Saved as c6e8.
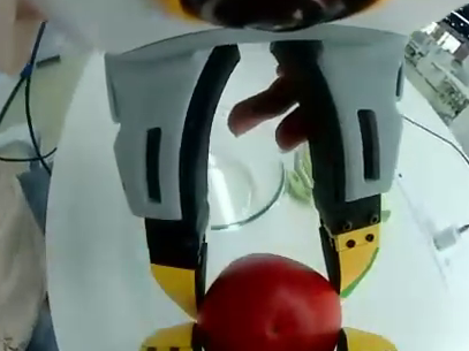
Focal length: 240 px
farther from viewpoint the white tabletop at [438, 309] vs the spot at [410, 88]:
the spot at [410, 88]
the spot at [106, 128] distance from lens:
33.4 cm
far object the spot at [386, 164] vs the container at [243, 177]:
the container at [243, 177]
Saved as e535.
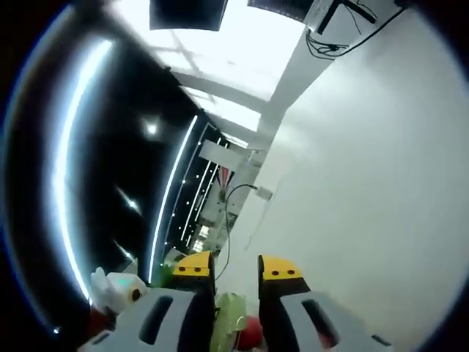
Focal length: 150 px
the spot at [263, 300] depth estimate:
6.4 cm
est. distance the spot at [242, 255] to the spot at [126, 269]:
419.3 cm
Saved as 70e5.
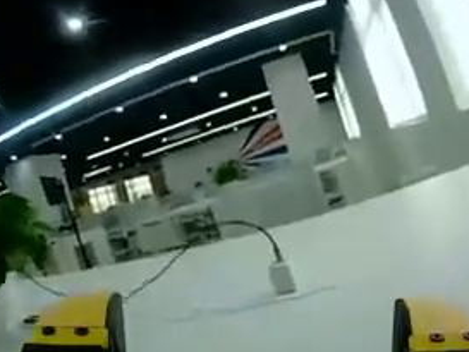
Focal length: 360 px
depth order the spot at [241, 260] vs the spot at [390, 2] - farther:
the spot at [390, 2]
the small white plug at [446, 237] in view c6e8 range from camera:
30.7 cm
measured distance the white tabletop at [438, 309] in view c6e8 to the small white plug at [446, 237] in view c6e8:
13.8 cm
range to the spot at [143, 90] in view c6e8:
7.4 cm
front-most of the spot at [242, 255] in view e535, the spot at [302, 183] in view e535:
the spot at [302, 183] in view e535
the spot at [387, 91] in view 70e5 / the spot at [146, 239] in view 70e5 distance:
369.0 cm
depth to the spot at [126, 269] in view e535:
263.4 cm
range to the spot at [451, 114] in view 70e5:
195.0 cm
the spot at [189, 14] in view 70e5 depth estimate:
376.7 cm
